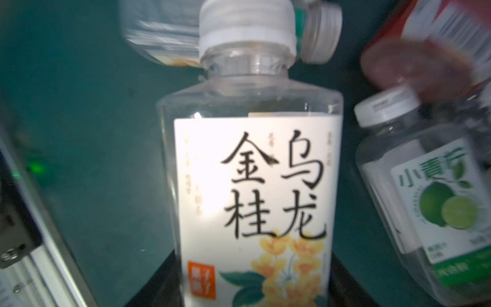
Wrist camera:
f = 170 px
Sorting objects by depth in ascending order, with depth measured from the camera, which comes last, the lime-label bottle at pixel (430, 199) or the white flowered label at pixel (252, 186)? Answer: the lime-label bottle
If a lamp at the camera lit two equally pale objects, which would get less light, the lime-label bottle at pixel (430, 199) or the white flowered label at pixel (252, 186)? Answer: the lime-label bottle
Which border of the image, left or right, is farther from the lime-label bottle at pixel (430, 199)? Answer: left
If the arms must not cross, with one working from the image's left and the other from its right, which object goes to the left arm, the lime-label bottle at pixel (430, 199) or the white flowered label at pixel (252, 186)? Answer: the white flowered label
